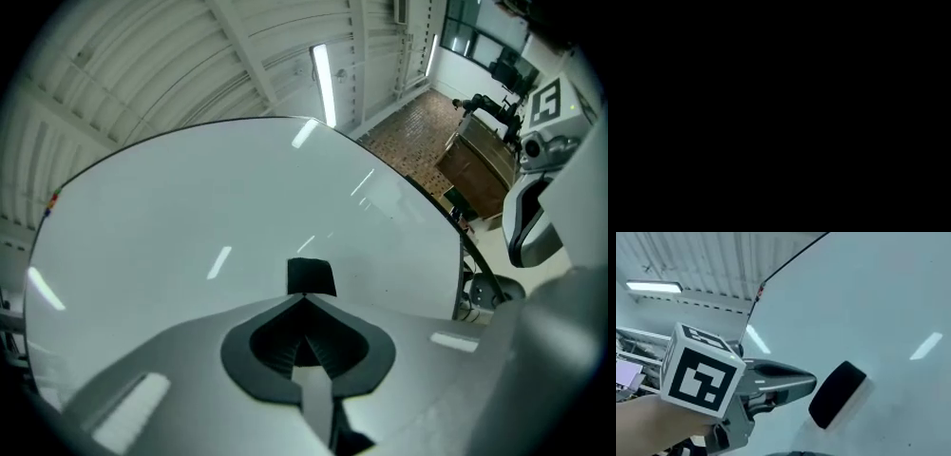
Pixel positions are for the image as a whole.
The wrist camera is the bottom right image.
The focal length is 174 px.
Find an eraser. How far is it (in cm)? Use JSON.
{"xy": [835, 392], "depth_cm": 27.8}
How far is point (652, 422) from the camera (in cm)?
16.7
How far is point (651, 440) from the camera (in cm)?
16.6
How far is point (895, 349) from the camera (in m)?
0.261
